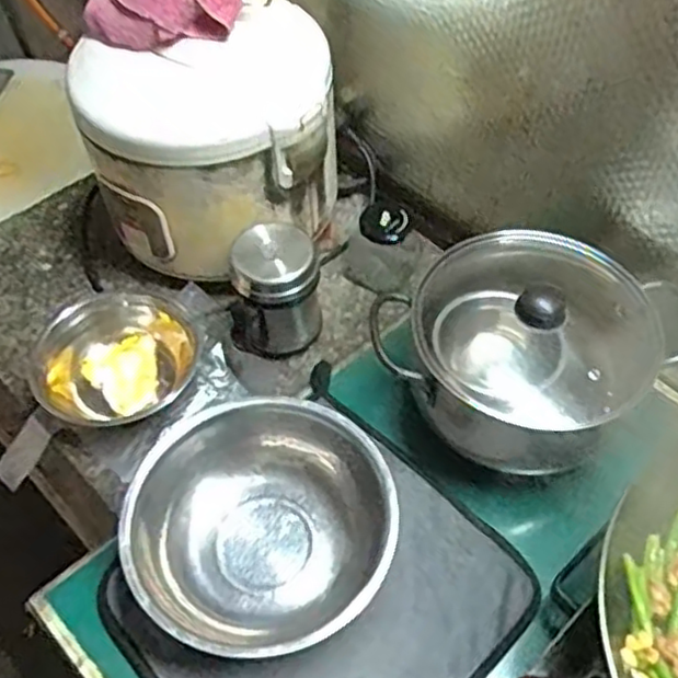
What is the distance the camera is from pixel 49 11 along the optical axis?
5.332 feet

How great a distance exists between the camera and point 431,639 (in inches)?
24.70

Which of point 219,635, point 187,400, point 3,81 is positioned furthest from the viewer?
point 3,81

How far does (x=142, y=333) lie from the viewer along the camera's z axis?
2.751ft

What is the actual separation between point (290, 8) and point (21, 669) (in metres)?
1.239

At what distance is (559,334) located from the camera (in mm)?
735

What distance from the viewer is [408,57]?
0.854 m

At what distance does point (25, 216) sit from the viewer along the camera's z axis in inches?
38.29

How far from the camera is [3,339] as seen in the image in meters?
0.871

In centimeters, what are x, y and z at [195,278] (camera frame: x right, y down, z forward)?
(-15.6, -6.6, 85.5)

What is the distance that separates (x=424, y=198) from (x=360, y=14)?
0.229 metres

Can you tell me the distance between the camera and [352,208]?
37.94 inches

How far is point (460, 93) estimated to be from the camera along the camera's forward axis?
32.27 inches

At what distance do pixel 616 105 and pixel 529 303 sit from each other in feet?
0.622

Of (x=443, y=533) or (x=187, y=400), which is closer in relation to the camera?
(x=443, y=533)

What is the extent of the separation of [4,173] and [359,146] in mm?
527

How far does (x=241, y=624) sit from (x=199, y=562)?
67mm

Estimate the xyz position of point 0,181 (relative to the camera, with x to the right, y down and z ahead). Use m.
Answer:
(-0.489, -0.229, 1.152)

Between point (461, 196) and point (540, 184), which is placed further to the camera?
point (461, 196)

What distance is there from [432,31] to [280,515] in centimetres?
50.7

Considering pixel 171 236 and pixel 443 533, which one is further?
pixel 171 236

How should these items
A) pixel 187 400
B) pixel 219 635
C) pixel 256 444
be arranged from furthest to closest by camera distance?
pixel 187 400 → pixel 256 444 → pixel 219 635

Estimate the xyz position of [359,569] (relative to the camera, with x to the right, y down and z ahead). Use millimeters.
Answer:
(17, 188, 629)
